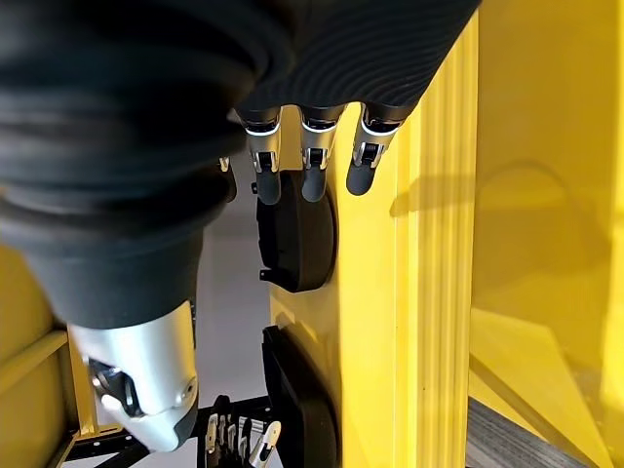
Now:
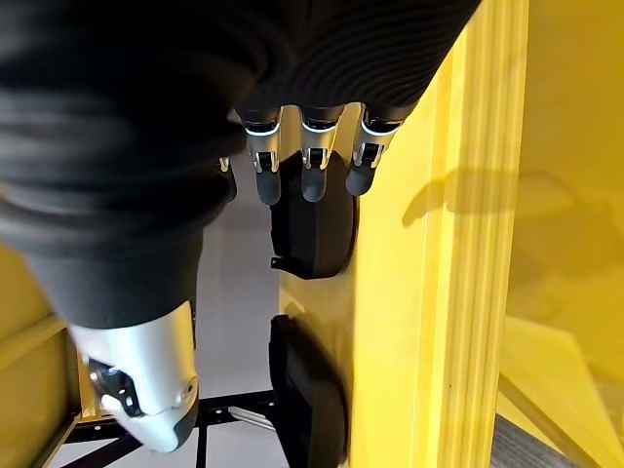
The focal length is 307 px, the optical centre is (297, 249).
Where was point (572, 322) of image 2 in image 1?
[548, 315]
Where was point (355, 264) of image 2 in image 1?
[338, 275]
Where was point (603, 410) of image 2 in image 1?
[580, 398]
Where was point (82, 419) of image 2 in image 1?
[81, 436]
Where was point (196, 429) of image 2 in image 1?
[194, 438]
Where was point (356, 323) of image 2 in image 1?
[342, 331]
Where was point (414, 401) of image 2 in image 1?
[394, 403]
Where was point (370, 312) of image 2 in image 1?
[353, 321]
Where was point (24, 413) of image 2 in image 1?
[24, 434]
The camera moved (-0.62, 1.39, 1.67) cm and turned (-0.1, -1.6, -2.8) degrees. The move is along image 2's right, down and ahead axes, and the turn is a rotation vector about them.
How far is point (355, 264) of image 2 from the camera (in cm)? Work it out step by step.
Match in image 1: (338, 275)
Lens distortion: small
Without the rotation = (338, 275) rotated by (0.1, 1.6, 2.8) degrees = (345, 277)
Parallax in y = 277 − 264 = 13 px
Pixels from centre = 277 − 249 = 28 px
Depth = (focal length × move down − pixels from centre × move ahead) ÷ parallax = (307 × 1.39 − 28 × 1.67) ÷ 13 = (426.73 − 46.76) ÷ 13 = 379.97 ÷ 13 = 29.2 cm
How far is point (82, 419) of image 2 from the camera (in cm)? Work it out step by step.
Match in image 1: (81, 436)
Lens distortion: small
Without the rotation = (81, 436) rotated by (0.1, 1.6, 2.8) degrees = (85, 421)
Parallax in x = 85 − 82 = 3 px, too small to triangulate
Depth by eye ≈ 56.9 cm
